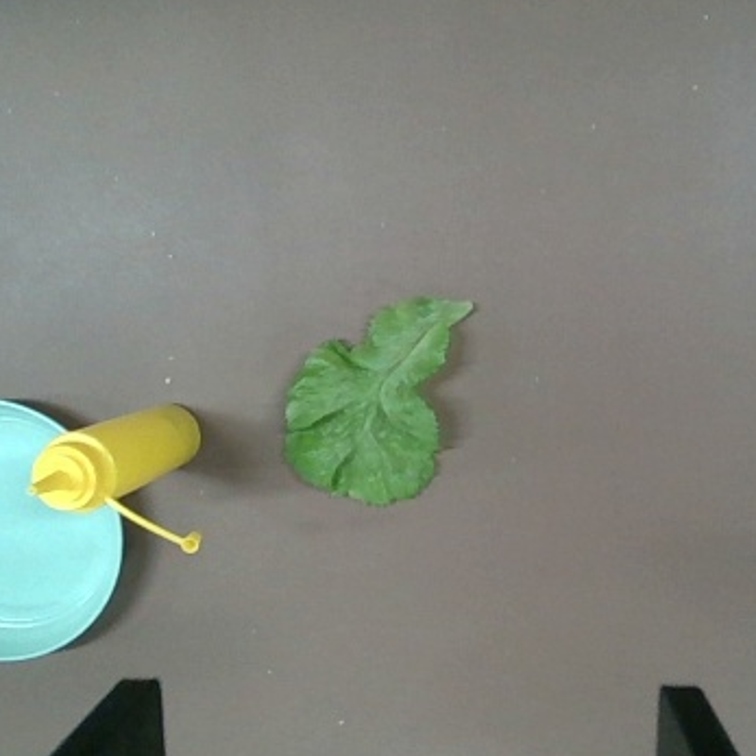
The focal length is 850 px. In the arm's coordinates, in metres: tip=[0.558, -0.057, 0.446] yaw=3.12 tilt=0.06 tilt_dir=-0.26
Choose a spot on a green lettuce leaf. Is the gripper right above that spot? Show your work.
Green lettuce leaf: at (360, 421)
Going straight down, the gripper lands at: (490, 417)
Error right in the picture: about -0.091 m
Error up in the picture: about 0.000 m
Picture right, in the arm's axes = (cos(yaw), sin(yaw)) = (cos(3.12), sin(3.12)) = (-1.000, 0.022)
Picture up, in the arm's axes = (-sin(yaw), cos(yaw)) = (-0.022, -1.000)
Move = error right * picture right + error up * picture up = -0.091 * (-1.000, 0.022) + 0.000 * (-0.022, -1.000) = (0.091, -0.002) m
New position = tip + move = (0.558, -0.057) + (0.091, -0.002) = (0.649, -0.059) m
Distance to move = sqrt(0.091^2 + (-0.002)^2) = 0.091 m
Lined up (within 0.02 m)? 0.091 >= 0.02, so no
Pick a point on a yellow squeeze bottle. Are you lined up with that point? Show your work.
Yellow squeeze bottle: at (92, 465)
Going straight down, the gripper lands at: (490, 417)
Error right in the picture: about -0.219 m
Error up in the picture: about -0.006 m
Picture right, in the arm's axes = (cos(yaw), sin(yaw)) = (cos(3.12), sin(3.12)) = (-1.000, 0.022)
Picture up, in the arm's axes = (-sin(yaw), cos(yaw)) = (-0.022, -1.000)
Move = error right * picture right + error up * picture up = -0.219 * (-1.000, 0.022) + (-0.006) * (-0.022, -1.000) = (0.219, 0.001) m
New position = tip + move = (0.558, -0.057) + (0.219, 0.001) = (0.777, -0.056) m
Distance to move = sqrt(0.219^2 + 0.001^2) = 0.219 m
Lined up (within 0.02 m)? 0.219 >= 0.02, so no
